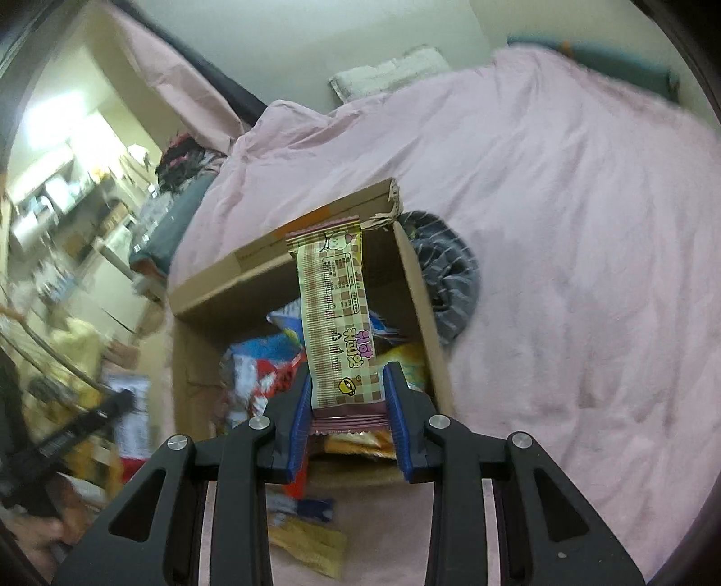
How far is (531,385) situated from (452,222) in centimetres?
25.2

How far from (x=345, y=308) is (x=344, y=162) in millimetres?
681

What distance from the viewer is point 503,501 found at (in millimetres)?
54

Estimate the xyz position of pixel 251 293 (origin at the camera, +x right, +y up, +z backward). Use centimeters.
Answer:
(-9.9, 0.6, -27.0)

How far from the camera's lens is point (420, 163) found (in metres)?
0.489

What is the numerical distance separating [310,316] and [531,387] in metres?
0.210

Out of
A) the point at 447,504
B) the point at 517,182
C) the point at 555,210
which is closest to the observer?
the point at 447,504

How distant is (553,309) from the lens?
225 millimetres

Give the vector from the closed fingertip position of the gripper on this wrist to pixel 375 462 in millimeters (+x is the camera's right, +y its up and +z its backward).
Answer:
(20, -93, -64)

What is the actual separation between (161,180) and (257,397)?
1.002 m

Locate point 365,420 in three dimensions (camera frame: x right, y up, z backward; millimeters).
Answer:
(7, -49, -106)

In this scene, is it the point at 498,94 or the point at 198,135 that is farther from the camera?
the point at 198,135

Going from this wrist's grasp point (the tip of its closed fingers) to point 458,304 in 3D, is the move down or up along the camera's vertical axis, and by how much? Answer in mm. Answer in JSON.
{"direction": "up", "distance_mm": 32}

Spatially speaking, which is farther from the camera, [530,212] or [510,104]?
[510,104]

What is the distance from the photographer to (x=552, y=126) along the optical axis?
37.1cm

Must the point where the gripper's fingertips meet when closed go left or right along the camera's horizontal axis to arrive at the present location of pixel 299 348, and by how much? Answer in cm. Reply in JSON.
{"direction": "left", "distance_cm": 4.7}

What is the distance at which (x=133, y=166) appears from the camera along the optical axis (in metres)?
1.999

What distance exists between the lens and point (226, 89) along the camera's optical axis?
842 mm

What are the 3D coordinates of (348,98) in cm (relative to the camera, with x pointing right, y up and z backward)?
(-0.5, 99.9, -111.8)

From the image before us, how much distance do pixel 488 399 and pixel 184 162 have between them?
1.082 meters

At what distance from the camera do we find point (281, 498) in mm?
224

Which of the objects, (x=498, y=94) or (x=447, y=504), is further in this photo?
(x=498, y=94)

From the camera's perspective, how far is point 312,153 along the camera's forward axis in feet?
2.602

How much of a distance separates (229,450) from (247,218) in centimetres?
64.1

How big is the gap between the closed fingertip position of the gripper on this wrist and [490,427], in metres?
0.158

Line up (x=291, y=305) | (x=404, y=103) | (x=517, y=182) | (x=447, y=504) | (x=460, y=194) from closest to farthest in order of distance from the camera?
1. (x=447, y=504)
2. (x=291, y=305)
3. (x=517, y=182)
4. (x=460, y=194)
5. (x=404, y=103)

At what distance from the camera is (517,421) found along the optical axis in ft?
0.627
